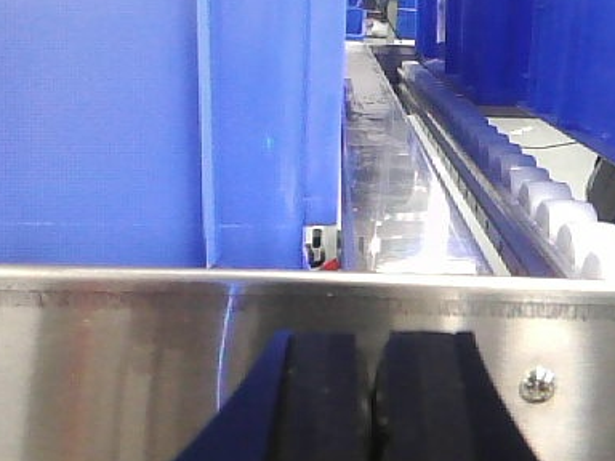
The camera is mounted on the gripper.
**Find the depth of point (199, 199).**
0.217 m

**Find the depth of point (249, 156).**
0.227 m

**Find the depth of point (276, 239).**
0.235 m

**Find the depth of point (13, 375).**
0.234 m

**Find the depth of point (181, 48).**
0.204 m

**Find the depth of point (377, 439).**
0.090 m

